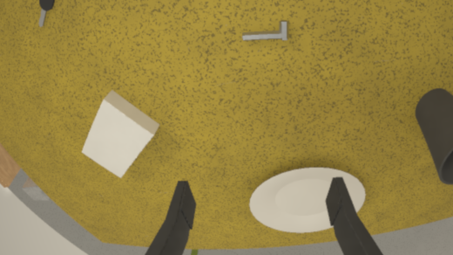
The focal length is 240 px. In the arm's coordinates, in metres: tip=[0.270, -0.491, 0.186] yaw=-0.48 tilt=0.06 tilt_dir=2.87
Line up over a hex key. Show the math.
Hex key: pixel (269, 34)
Going straight down, the gripper lands at: (265, 79)
Error right in the image ≈ 0.004 m
Error up in the image ≈ 0.049 m
Image right, in the arm's axes = (cos(yaw), sin(yaw)) = (cos(-0.48), sin(-0.48)) = (0.887, -0.462)
Image up, in the arm's axes = (-sin(yaw), cos(yaw)) = (0.462, 0.887)
Move = error right × image right + error up × image up = 0.004 × (0.887, -0.462) + 0.049 × (0.462, 0.887) = (0.026, 0.042) m
Goal = tip + move = (0.270, -0.491) + (0.026, 0.042) = (0.296, -0.449) m
Length of the move = √(0.026² + 0.042²) = 0.049 m
Lined up already (within 0.02 m)? 0.049 ≥ 0.02, so no
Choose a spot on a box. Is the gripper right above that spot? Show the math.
Box: pixel (118, 134)
Going straight down, the gripper lands at: (265, 79)
Error right in the image ≈ -0.178 m
Error up in the image ≈ -0.056 m
Image right, in the arm's axes = (cos(yaw), sin(yaw)) = (cos(-0.48), sin(-0.48)) = (0.887, -0.462)
Image up, in the arm's axes = (-sin(yaw), cos(yaw)) = (0.462, 0.887)
Move = error right × image right + error up × image up = -0.178 × (0.887, -0.462) + (-0.056) × (0.462, 0.887) = (-0.184, 0.033) m
Goal = tip + move = (0.270, -0.491) + (-0.184, 0.033) = (0.086, -0.458) m
Length of the move = √((-0.184)² + 0.033²) = 0.187 m
Lined up (within 0.02 m)? 0.187 ≥ 0.02, so no
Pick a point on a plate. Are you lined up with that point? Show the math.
Plate: pixel (300, 199)
Going straight down, the gripper lands at: (265, 79)
Error right in the image ≈ 0.056 m
Error up in the image ≈ -0.198 m
Image right, in the arm's axes = (cos(yaw), sin(yaw)) = (cos(-0.48), sin(-0.48)) = (0.887, -0.462)
Image up, in the arm's axes = (-sin(yaw), cos(yaw)) = (0.462, 0.887)
Move = error right × image right + error up × image up = 0.056 × (0.887, -0.462) + (-0.198) × (0.462, 0.887) = (-0.042, -0.201) m
Goal = tip + move = (0.270, -0.491) + (-0.042, -0.201) = (0.228, -0.692) m
Length of the move = √((-0.042)² + (-0.201)²) = 0.205 m
Lined up (within 0.02 m)? 0.205 ≥ 0.02, so no
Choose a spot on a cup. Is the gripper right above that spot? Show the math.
Cup: pixel (451, 129)
Going straight down, the gripper lands at: (265, 79)
Error right in the image ≈ 0.175 m
Error up in the image ≈ 0.002 m
Image right, in the arm's axes = (cos(yaw), sin(yaw)) = (cos(-0.48), sin(-0.48)) = (0.887, -0.462)
Image up, in the arm's axes = (-sin(yaw), cos(yaw)) = (0.462, 0.887)
Move = error right × image right + error up × image up = 0.175 × (0.887, -0.462) + 0.002 × (0.462, 0.887) = (0.156, -0.079) m
Goal = tip + move = (0.270, -0.491) + (0.156, -0.079) = (0.426, -0.570) m
Length of the move = √(0.156² + (-0.079)²) = 0.175 m
Lined up (within 0.02 m)? 0.175 ≥ 0.02, so no
